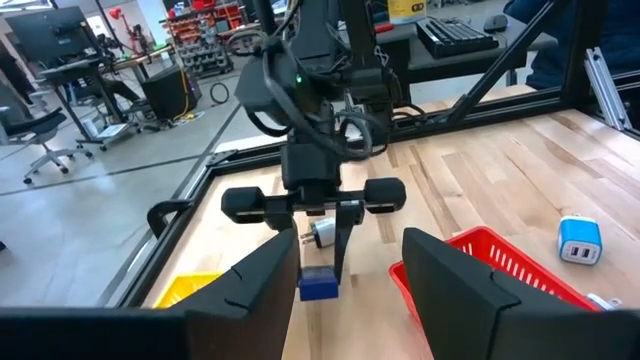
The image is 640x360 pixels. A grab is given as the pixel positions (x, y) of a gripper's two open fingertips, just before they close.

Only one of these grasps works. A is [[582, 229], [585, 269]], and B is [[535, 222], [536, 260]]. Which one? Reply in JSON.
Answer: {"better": "A", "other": "misses"}

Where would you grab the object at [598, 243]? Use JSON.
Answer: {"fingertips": [[545, 242], [609, 252]]}

